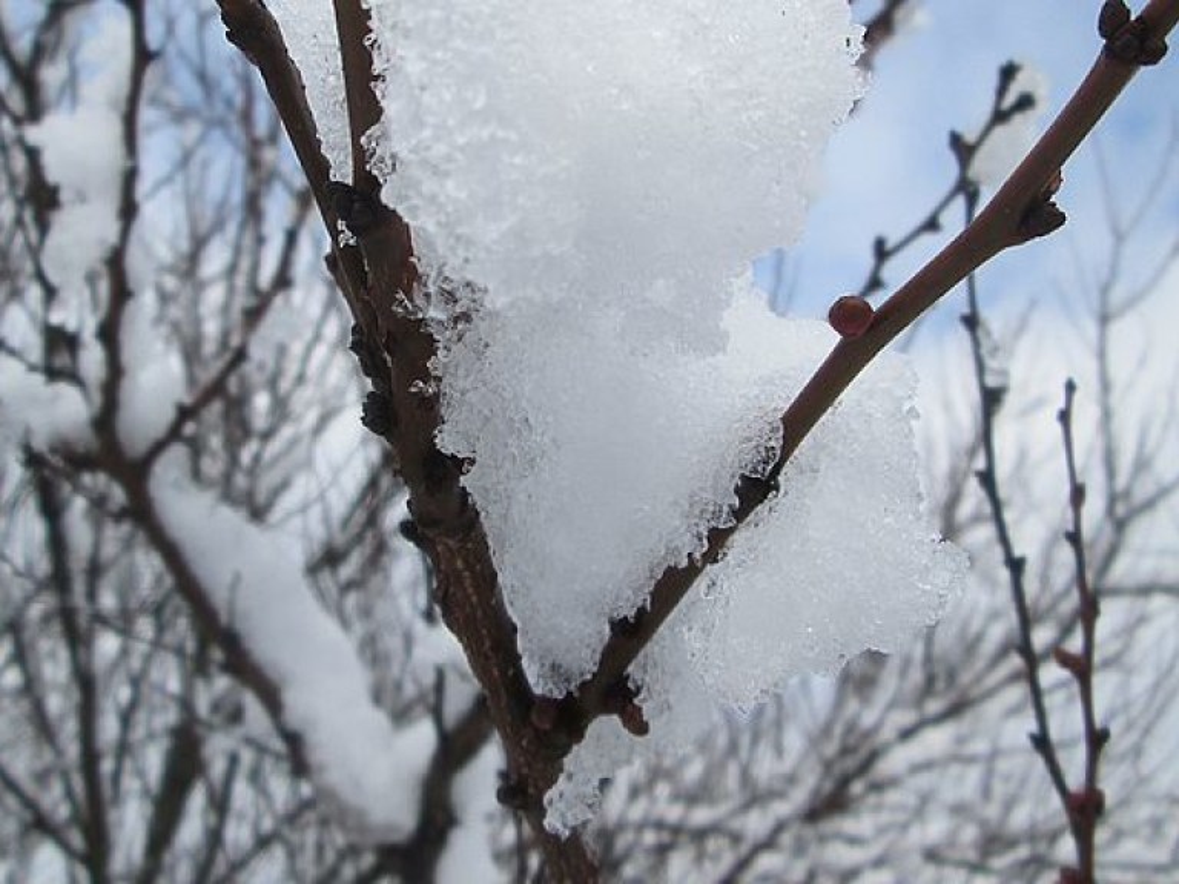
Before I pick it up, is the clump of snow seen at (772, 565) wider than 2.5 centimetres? Yes.
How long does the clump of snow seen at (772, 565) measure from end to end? Approximately 10.0 centimetres.
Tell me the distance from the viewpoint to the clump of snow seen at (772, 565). The depth is 27.0 centimetres.
